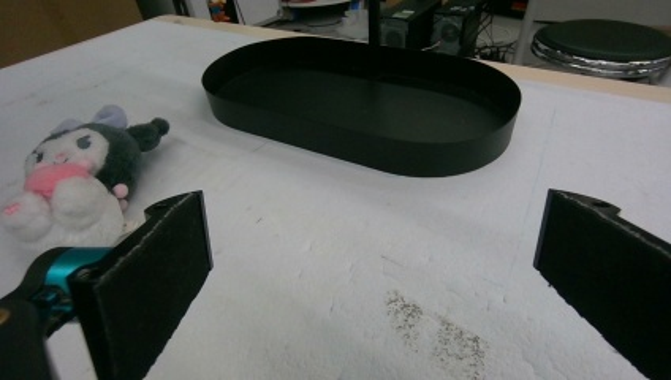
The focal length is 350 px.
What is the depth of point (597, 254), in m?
0.069
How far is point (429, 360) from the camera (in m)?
0.153
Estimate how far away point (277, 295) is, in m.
0.184
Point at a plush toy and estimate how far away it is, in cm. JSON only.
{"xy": [64, 212], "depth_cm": 18.0}
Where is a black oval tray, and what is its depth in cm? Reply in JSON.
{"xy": [404, 111], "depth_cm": 31.5}
